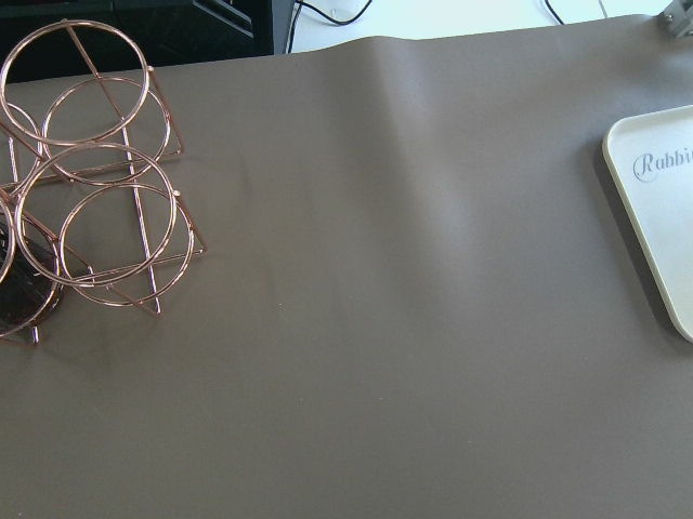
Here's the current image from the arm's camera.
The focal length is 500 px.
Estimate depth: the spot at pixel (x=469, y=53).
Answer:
around 48.4 centimetres
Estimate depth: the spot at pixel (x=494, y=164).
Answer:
around 45.7 centimetres
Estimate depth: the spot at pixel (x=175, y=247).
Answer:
around 40.2 centimetres
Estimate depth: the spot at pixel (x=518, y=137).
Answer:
around 46.7 centimetres
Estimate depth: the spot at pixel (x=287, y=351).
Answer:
around 39.2 centimetres
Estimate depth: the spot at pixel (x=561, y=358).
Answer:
around 41.8 centimetres
